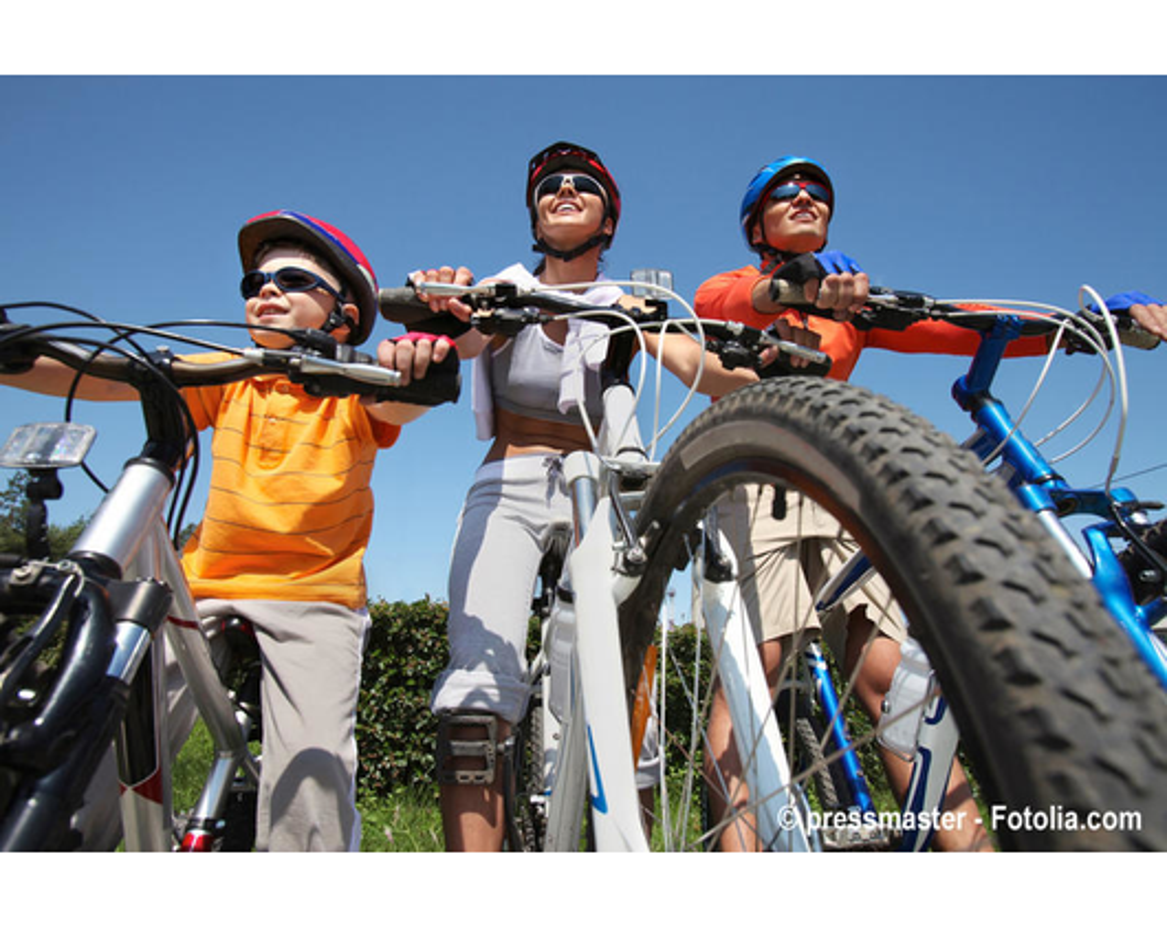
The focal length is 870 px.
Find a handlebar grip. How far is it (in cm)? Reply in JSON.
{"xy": [417, 313], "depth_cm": 116.8}
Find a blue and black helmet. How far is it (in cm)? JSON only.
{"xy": [769, 183], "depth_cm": 173.0}
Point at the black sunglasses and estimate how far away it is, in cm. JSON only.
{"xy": [285, 283], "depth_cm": 146.8}
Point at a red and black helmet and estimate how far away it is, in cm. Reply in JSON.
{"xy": [326, 247], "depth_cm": 155.6}
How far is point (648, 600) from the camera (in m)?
1.039
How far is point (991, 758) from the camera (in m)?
0.595
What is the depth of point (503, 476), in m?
1.477
